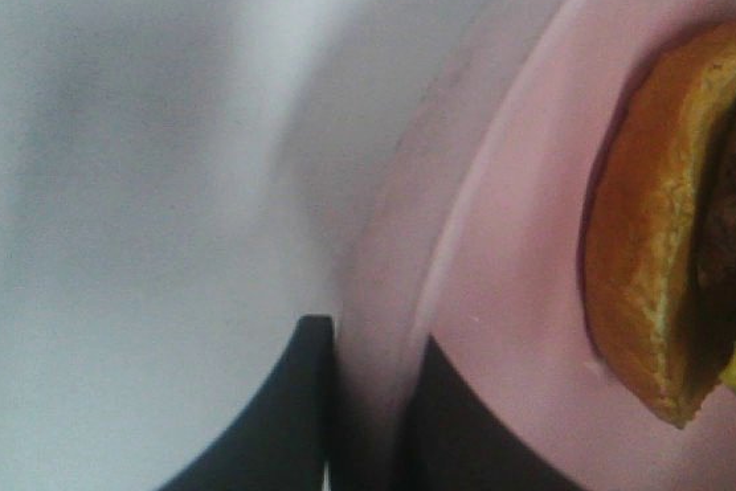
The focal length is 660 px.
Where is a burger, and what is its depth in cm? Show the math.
Position in the image: (671, 230)
Edges: (679, 44), (679, 428)
Size in pixels = 428 − 44 = 384 px
True size ≈ 8.7 cm
Depth = focal length × true size ÷ size in pixels = 660 × 8.7 ÷ 384 = 15.0 cm
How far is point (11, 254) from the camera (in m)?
0.139
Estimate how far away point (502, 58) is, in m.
0.090
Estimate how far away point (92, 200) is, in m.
0.148
